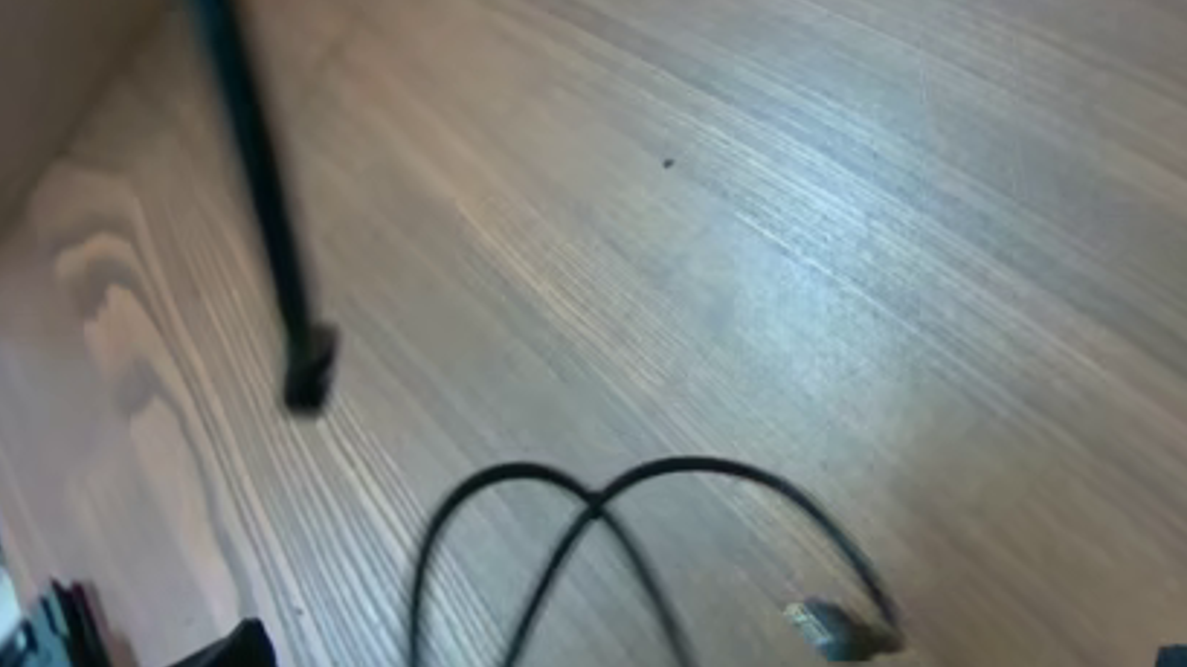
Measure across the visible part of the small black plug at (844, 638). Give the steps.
Real span: about 4.0 cm
Edges: (786, 609), (877, 655)
Apparent span = sqrt((877 - 786)^2 + (655 - 609)^2) = 102 px
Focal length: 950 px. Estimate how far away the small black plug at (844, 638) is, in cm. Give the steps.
Depth = focal length * real span / apparent span = 950 * 4.0 / 102 = 37.3 cm
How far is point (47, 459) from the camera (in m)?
0.679
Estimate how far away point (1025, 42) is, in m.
0.412
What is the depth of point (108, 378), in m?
0.675
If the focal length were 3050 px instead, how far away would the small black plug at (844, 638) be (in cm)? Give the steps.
Depth = focal length * real span / apparent span = 3050 * 4.0 / 102 = 119.6 cm
